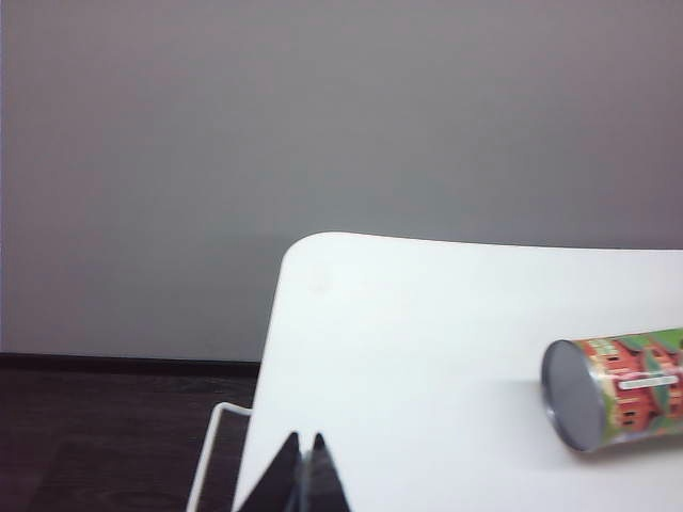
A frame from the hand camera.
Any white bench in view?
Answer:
yes
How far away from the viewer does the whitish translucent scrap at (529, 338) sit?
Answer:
I don't see a whitish translucent scrap.
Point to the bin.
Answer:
No bin in view, so I can't say.
